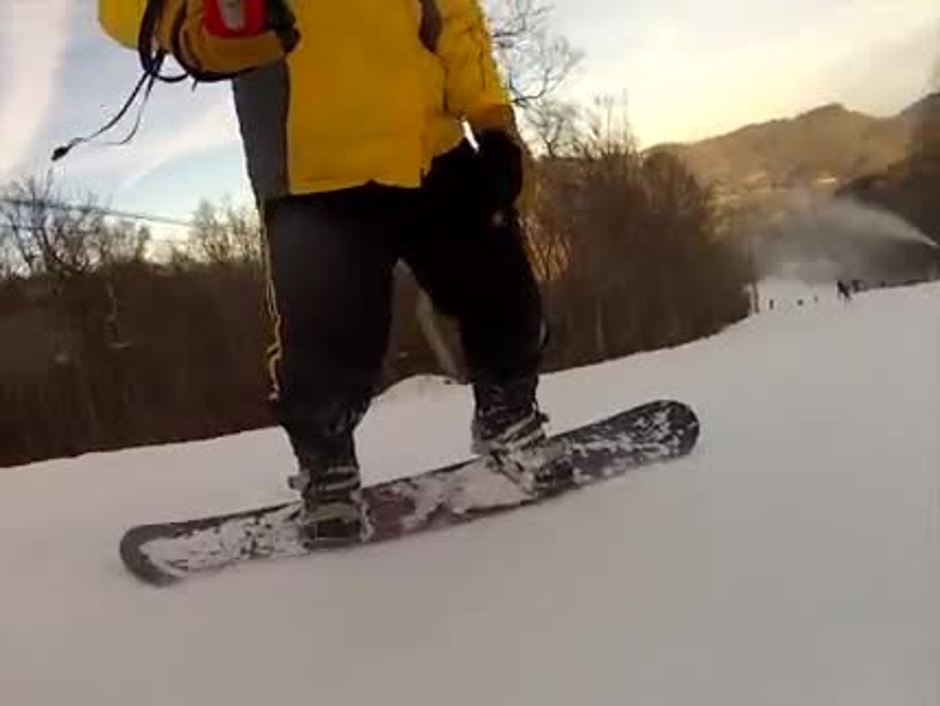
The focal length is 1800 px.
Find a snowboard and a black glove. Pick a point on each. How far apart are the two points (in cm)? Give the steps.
Snowboard: at (412, 501), depth ~ 434.2 cm
Black glove: at (477, 180), depth ~ 447.4 cm
Difference in the image plane ~ 80.8 cm
Depth difference = 447.4 - 434.2 = 13.2 cm
Distance = sqrt(difference in the image plane**2 + depth difference**2) = sqrt(80.8**2 + 13.2**2) = 81.9 cm
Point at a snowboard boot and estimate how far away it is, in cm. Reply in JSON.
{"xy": [517, 433], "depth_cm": 449.1}
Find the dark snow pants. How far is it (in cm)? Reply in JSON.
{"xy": [361, 291], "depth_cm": 427.4}
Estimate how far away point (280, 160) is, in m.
4.25
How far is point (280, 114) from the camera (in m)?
4.24
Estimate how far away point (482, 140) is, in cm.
449.1
